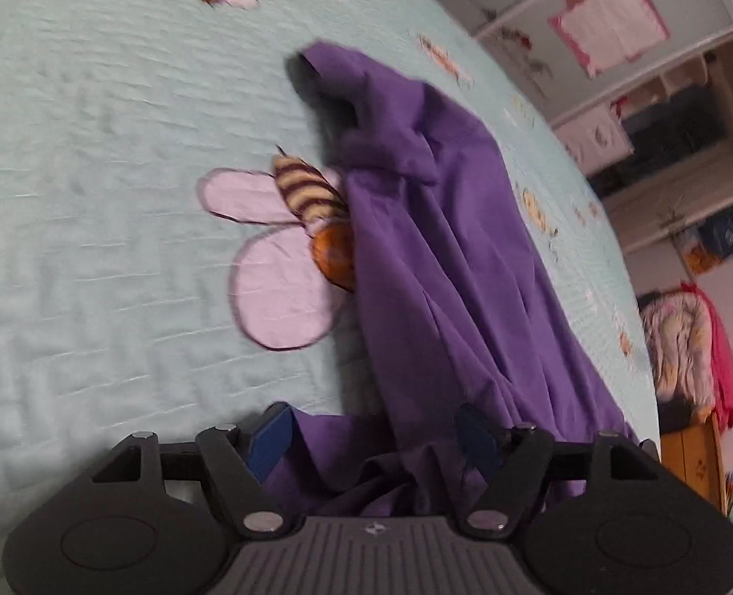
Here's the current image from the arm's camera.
Report the point-to-point distance between the bee seen at x=310, y=191 and pixel x=696, y=306.
192.7 cm

Straight-line distance, pixel x=263, y=52 to pixel x=366, y=444?
29.2 cm

What distance separates pixel x=248, y=404 from pixel x=670, y=192?
332.0 cm

